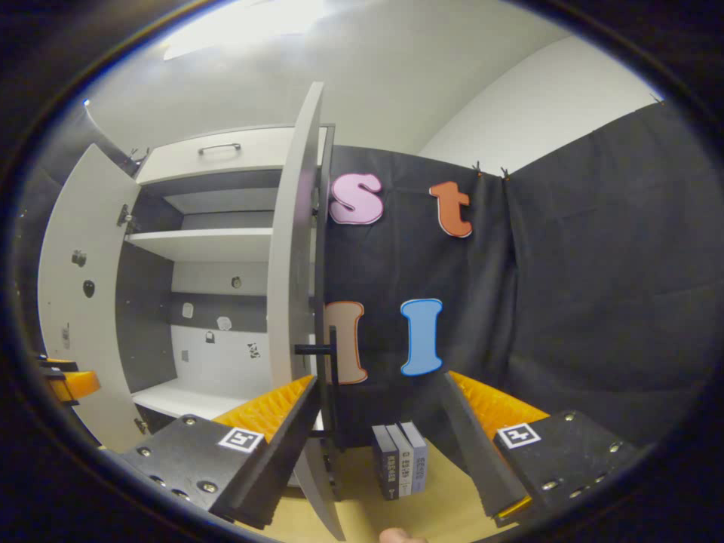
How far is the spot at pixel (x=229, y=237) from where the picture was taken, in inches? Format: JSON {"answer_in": 16.8}
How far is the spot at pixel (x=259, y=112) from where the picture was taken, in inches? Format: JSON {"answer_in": 52.9}
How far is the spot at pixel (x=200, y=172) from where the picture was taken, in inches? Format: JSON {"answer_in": 16.0}
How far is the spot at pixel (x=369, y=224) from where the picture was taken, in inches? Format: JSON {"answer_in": 31.5}
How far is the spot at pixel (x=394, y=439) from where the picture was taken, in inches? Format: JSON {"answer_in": 18.0}
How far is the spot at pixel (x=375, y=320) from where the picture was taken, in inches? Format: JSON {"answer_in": 29.1}
